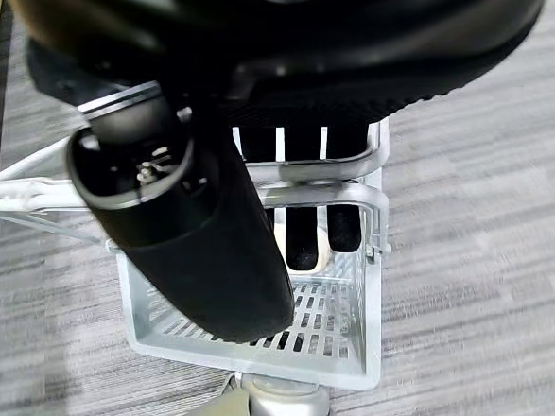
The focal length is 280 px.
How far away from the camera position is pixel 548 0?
2.546 feet

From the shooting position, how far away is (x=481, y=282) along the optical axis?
0.577 m

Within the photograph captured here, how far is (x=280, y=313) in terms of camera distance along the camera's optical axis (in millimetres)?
91

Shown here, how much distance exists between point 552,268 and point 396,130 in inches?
16.99

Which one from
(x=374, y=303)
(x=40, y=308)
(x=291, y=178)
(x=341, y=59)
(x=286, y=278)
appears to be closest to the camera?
(x=341, y=59)

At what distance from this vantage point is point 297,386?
27.9 cm

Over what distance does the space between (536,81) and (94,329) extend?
1197mm

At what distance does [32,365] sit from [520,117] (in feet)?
4.104

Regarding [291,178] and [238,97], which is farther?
[291,178]

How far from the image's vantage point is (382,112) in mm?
70

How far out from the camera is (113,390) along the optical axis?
0.595 m

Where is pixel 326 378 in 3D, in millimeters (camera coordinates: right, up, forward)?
(46, -159, 262)

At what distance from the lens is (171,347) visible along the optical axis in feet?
0.963

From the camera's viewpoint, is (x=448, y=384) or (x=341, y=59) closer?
(x=341, y=59)

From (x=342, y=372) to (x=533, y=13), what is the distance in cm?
28.3

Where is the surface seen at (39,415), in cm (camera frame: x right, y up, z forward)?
(-50.7, -44.2, 59.4)

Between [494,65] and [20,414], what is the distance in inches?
36.75

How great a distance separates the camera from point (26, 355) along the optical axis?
636 mm

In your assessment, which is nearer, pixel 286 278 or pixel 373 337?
pixel 286 278

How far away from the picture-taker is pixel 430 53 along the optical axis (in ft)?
0.170

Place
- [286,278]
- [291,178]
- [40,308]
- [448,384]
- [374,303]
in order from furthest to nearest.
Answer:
[40,308]
[448,384]
[374,303]
[291,178]
[286,278]

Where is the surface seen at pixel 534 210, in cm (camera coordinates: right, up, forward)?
(55.1, -0.5, 60.8)

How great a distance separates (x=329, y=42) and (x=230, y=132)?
2.8cm
